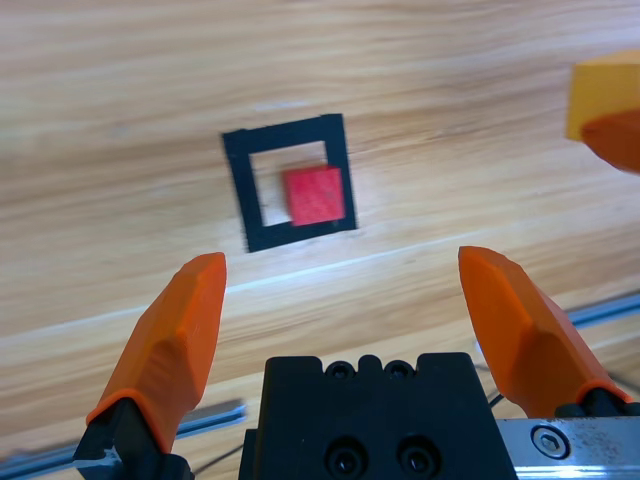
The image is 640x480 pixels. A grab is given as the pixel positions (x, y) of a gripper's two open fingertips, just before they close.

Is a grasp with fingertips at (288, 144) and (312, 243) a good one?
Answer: Yes

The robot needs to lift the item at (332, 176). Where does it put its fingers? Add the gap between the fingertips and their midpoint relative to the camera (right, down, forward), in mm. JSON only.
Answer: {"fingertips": [[273, 199], [347, 187]], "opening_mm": 64, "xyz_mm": [-7, -42, 334]}

